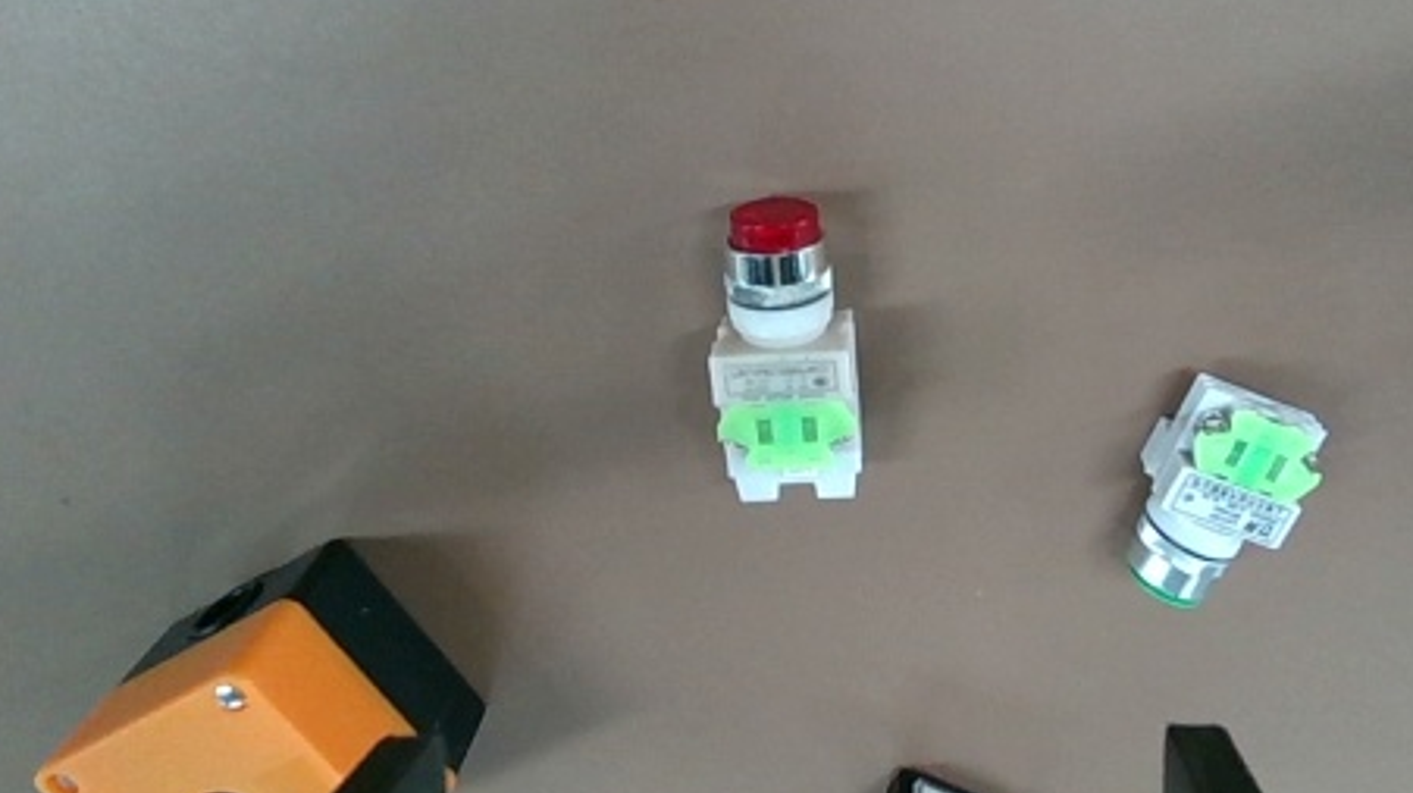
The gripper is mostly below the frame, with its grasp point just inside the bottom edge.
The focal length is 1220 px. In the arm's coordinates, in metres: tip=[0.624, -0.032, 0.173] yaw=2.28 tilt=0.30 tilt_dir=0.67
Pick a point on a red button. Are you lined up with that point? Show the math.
Red button: at (778, 362)
Where the gripper would land: (856, 271)
Gap right in the image ≈ -0.020 m
Gap up in the image ≈ -0.014 m
Image right, in the arm's axes = (cos(yaw), sin(yaw)) = (cos(2.28), sin(2.28)) = (-0.651, 0.759)
Image up, in the arm's axes = (-sin(yaw), cos(yaw)) = (-0.759, -0.651)
Move = gap right * image right + gap up * image up = -0.020 * (-0.651, 0.759) + (-0.014) * (-0.759, -0.651) = (0.024, -0.006) m
Goal = tip + move = (0.624, -0.032) + (0.024, -0.006) = (0.648, -0.038) m
Length of the move = sqrt(0.024^2 + (-0.006)^2) = 0.025 m
Lined up (within 0.02 m)? 0.025 >= 0.02, so no
